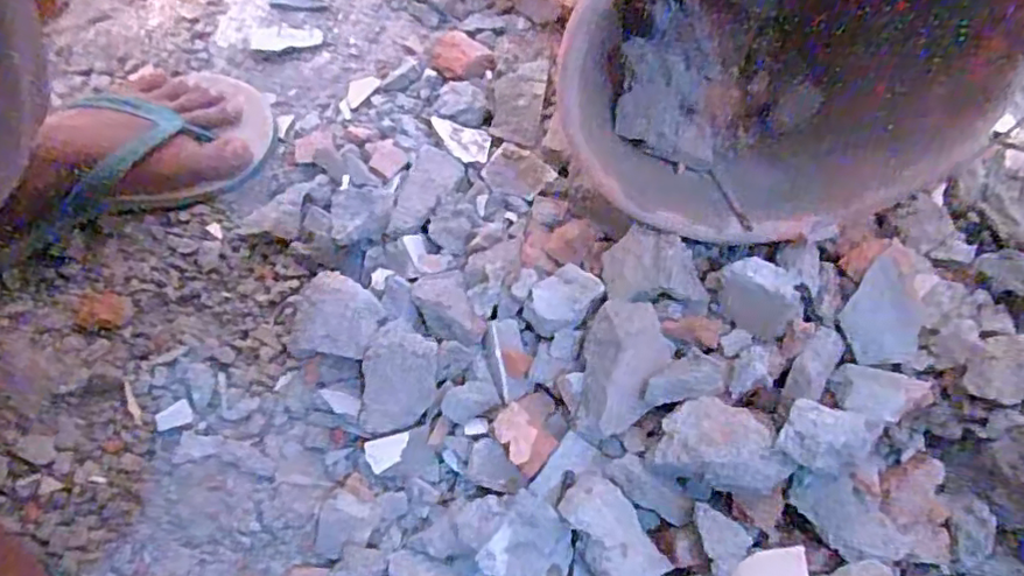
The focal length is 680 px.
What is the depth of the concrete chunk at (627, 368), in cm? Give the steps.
Edge pixels: (622, 300), (604, 438)
Real size ≈ 9.2 cm
Apparent size = √((622 − 604)² + (438 − 300)²) = 139 px
Depth = focal length × real size ÷ apparent size = 680 × 9.2 ÷ 139 = 45.0 cm
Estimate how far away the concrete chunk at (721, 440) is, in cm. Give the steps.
Edge pixels: (661, 427), (795, 466)
Real size ≈ 8.5 cm
Apparent size = √((795 − 661)² + (466 − 427)²) = 140 px
Depth = focal length × real size ÷ apparent size = 680 × 8.5 ÷ 140 = 41.3 cm
